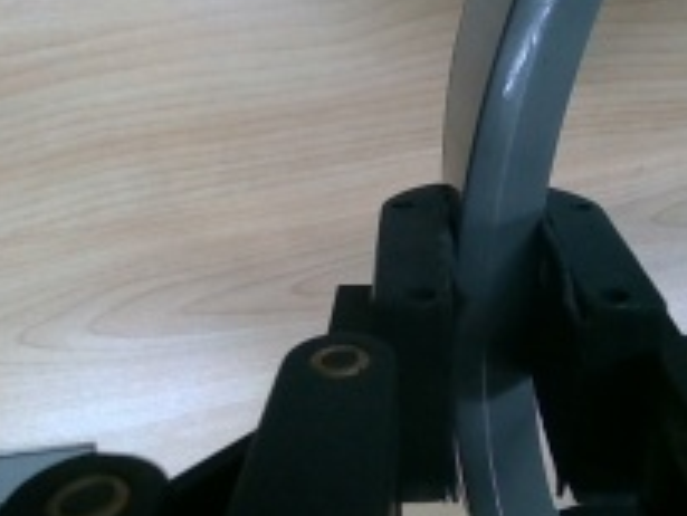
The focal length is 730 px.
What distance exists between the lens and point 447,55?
1.109 feet

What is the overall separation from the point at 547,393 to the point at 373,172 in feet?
0.84

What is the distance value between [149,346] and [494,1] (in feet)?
0.91

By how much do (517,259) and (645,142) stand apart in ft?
0.99

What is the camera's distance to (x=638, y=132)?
35.8 cm

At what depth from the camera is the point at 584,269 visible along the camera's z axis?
81 millimetres

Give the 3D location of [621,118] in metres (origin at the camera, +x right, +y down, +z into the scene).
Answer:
(0.142, -0.071, 0.355)

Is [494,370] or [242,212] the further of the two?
[242,212]

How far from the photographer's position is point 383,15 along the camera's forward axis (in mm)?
332

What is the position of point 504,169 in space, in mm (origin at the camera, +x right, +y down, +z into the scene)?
(20, -11, 88)

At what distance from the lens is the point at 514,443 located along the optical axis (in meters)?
0.10

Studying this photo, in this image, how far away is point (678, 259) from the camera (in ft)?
1.21

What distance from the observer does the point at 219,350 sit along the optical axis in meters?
0.34

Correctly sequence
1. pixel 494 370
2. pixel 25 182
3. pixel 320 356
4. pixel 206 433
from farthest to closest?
pixel 206 433, pixel 25 182, pixel 494 370, pixel 320 356

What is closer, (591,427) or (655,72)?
(591,427)

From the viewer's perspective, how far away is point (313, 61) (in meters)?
0.33

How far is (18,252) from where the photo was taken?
1.057ft

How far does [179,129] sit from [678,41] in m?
0.25

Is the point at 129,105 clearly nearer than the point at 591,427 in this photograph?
No

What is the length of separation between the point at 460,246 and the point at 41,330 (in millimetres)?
277

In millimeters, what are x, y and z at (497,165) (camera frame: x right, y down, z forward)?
(19, -11, 87)

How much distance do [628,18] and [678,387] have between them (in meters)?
0.33

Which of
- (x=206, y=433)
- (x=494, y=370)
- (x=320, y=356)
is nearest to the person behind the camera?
(x=320, y=356)
